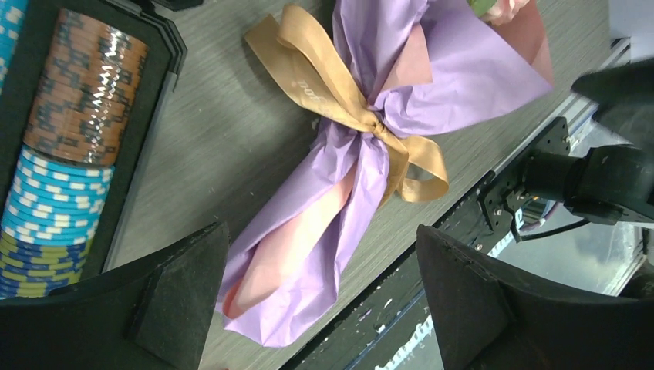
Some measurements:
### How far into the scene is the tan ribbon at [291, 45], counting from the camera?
8.3 inches

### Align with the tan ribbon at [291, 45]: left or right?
left

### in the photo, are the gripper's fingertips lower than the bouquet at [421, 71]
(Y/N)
Y

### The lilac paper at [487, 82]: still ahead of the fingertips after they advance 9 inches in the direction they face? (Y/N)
N

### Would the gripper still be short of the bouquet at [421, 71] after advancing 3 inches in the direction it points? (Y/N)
Y

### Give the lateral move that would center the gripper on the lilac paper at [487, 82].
right: 4.9 inches

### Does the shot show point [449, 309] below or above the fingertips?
below

